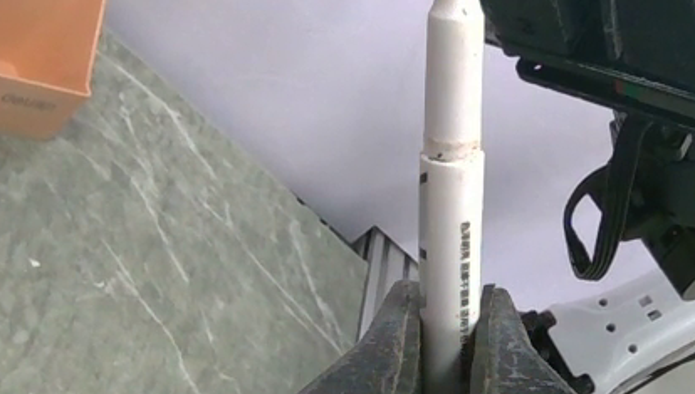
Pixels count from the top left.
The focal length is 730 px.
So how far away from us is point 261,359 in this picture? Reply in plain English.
Maybe 481 millimetres.
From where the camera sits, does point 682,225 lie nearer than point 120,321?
Yes
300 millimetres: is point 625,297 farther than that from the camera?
Yes
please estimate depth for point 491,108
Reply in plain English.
Depth: 661 millimetres.
